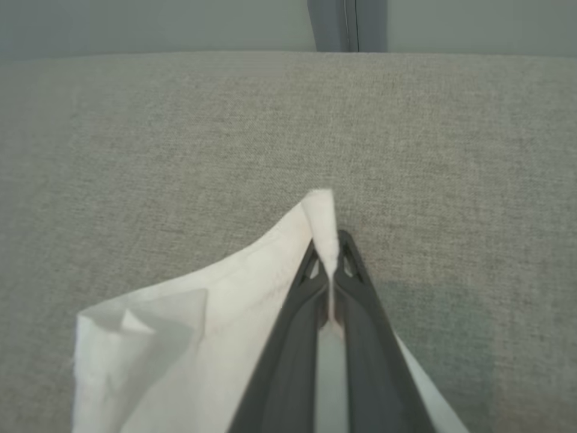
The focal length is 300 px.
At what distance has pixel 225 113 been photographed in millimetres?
172

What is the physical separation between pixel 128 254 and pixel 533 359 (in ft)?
0.560

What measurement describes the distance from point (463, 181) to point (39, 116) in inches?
10.28

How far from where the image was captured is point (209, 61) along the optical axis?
0.660 ft

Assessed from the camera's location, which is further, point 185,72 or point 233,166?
point 185,72

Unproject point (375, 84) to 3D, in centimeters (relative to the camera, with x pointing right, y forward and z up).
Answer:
(4.8, 15.9, 7.3)

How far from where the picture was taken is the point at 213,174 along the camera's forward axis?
0.155 metres

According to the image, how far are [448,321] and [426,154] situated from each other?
0.075 meters

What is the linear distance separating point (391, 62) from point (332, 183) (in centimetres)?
8.7

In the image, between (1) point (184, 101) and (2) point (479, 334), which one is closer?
(2) point (479, 334)

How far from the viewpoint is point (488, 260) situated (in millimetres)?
109

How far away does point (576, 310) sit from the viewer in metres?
0.096

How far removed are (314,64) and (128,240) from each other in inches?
5.53

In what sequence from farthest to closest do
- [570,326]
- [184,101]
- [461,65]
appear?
[184,101] > [461,65] > [570,326]

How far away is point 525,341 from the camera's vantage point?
0.316 ft

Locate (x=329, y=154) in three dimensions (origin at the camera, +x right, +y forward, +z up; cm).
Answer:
(2.0, 14.5, 3.0)

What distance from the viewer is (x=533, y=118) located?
12.9 cm

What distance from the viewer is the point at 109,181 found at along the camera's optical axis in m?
0.167

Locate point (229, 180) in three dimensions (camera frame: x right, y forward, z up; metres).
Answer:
(-0.029, 0.151, 0.018)

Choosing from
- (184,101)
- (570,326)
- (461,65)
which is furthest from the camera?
(184,101)

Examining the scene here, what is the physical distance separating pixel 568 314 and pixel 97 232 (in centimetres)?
20.6

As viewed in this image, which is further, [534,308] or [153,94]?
[153,94]

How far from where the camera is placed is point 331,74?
6.68 inches
